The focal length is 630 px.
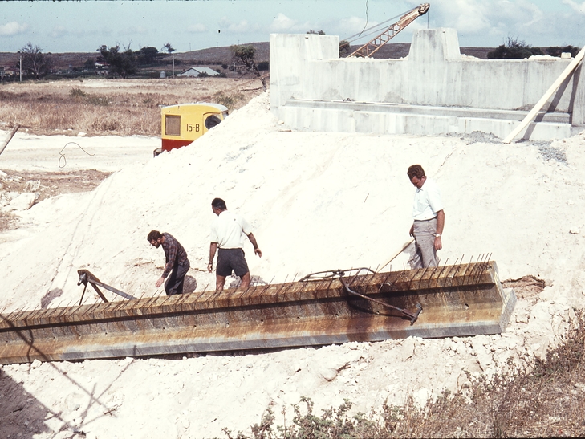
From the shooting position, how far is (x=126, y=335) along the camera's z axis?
25.3 ft

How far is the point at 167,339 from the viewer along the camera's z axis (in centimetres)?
751

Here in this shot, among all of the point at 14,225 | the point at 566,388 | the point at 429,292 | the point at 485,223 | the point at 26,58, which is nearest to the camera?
the point at 566,388

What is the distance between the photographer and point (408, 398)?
5579 millimetres

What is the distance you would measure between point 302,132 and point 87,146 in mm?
16215

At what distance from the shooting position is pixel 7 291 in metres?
10.6

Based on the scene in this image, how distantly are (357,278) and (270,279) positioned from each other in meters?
2.16

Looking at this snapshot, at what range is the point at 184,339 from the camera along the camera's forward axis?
24.3ft

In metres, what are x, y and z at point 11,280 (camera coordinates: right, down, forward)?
(-4.81, 1.04, 10.86)

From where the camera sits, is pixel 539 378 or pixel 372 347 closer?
pixel 539 378

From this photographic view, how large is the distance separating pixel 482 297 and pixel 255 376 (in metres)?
2.47

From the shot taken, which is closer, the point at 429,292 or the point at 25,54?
the point at 429,292

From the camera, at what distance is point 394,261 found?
781cm

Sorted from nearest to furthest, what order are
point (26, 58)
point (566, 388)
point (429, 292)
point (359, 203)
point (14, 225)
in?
point (566, 388)
point (429, 292)
point (359, 203)
point (14, 225)
point (26, 58)

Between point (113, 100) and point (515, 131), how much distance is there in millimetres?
37672

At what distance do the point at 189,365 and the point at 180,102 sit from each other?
122 ft

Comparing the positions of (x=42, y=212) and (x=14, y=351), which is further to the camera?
(x=42, y=212)

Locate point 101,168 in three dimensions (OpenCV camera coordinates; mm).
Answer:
(-6432, -1702, 21355)

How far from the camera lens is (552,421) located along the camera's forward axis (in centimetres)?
479

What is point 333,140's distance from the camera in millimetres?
10258

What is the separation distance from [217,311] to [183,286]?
1.75 m

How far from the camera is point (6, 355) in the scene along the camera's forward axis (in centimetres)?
826

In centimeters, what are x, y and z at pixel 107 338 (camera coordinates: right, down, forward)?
(-228, 146, 781)
